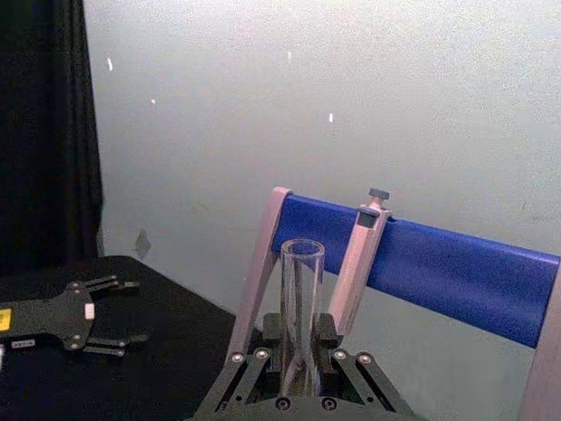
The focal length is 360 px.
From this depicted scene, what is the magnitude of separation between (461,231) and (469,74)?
0.551ft

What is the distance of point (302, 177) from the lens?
529 mm

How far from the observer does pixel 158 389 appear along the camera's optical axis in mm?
460

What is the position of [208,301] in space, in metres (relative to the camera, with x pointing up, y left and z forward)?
(-0.181, 0.142, 0.705)

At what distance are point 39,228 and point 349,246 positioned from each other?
3.004 ft

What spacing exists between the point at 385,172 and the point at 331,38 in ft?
0.624

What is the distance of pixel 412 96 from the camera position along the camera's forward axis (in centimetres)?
41.0

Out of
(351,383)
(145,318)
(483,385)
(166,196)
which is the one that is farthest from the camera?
(166,196)

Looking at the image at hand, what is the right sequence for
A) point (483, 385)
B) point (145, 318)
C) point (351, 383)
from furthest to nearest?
point (145, 318)
point (483, 385)
point (351, 383)

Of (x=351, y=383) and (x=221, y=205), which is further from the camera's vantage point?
(x=221, y=205)

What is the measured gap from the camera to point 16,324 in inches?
13.28

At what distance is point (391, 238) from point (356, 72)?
0.234 metres

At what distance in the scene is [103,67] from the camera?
857 mm

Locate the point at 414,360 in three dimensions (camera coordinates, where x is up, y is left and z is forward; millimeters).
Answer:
(-191, -171, 449)

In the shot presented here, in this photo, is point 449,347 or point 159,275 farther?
point 159,275

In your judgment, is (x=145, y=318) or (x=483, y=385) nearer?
(x=483, y=385)

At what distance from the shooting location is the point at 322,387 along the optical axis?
0.447 feet

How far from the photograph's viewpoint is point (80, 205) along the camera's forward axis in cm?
92.9

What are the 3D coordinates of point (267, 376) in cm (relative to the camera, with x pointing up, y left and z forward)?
(-6.2, 0.5, 13.3)

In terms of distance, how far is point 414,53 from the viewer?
401 millimetres

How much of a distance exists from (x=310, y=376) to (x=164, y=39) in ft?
2.375

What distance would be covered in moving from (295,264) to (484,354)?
0.374 m

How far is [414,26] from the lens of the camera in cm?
39.7
